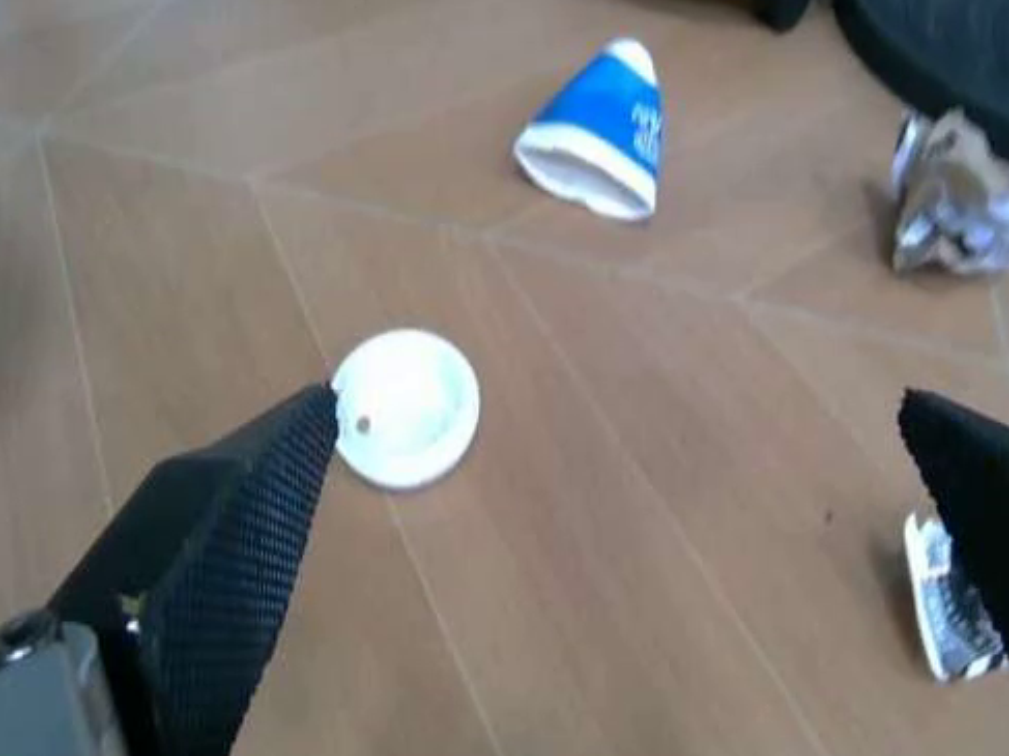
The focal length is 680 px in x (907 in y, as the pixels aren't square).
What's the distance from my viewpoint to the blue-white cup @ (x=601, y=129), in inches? about 21.3 in
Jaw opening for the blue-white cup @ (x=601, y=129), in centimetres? about 12.0 cm
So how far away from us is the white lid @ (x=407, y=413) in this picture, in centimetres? about 43.8 cm
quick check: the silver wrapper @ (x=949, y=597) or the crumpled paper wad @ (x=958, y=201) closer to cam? the silver wrapper
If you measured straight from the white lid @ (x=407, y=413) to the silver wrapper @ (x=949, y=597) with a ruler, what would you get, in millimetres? about 331 mm
